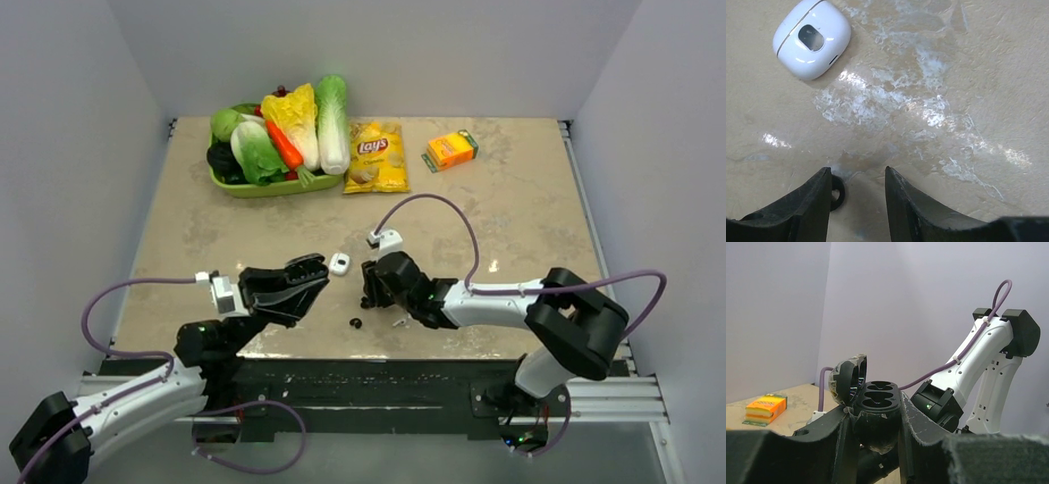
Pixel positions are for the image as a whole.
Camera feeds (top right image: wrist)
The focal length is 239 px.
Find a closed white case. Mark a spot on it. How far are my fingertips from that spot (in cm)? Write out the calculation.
Where the fingertips would meet: pixel (857, 172), depth ≈ 14.9 cm
Closed white case: pixel (811, 36), depth ≈ 15.6 cm
Ahead = object depth − fingertip depth = 15.6 − 14.9 = 0.7 cm
Right of the fingertips ≈ -3.0 cm
Down from the fingertips ≈ -8.9 cm
Distance = √(ahead² + right² + down²) = √(0.7² + (-3.0)² + (-8.9)²) = 9.4 cm
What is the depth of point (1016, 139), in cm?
15.6
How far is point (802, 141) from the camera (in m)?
0.18
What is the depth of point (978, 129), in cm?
16.0
